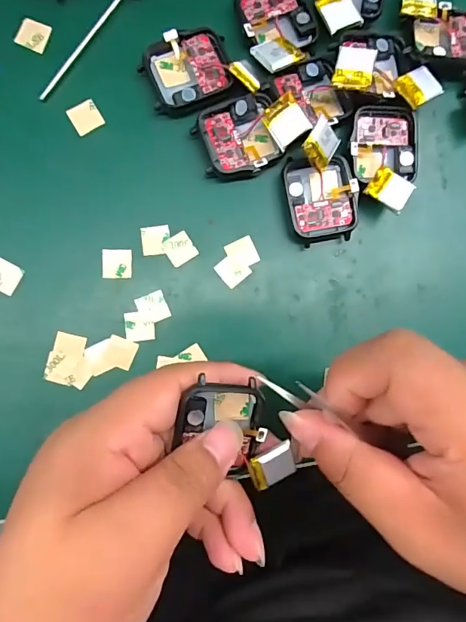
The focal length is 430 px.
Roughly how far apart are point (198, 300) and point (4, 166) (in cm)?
12.5

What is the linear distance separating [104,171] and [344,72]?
13.5 centimetres

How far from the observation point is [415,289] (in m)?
0.243

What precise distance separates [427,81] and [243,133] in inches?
4.08

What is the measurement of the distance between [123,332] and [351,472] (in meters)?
0.132

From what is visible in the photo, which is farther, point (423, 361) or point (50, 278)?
point (50, 278)

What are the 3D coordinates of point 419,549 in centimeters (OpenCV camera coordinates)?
(6.7, 8.6, 15.5)

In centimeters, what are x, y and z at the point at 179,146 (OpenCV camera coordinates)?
(-2.9, -8.9, 23.4)

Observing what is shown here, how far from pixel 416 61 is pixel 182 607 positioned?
1.080 feet

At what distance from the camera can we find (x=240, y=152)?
23.0 cm

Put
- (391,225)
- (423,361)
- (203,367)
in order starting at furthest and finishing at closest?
(391,225)
(203,367)
(423,361)

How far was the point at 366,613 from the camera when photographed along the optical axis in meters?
0.223

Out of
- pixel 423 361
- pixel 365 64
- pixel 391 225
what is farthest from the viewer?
pixel 391 225

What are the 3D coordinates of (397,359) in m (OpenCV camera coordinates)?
(0.053, 0.016, 0.138)

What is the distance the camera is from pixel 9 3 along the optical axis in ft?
0.747

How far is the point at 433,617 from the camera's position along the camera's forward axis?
22.3cm

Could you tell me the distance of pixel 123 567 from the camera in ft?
0.453

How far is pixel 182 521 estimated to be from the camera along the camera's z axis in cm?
15.5

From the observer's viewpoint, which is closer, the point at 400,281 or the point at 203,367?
the point at 203,367

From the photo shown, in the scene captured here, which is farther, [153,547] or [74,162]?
[74,162]

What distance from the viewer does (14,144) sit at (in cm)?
22.8

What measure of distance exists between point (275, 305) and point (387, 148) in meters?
0.106

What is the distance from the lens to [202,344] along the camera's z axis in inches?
9.21
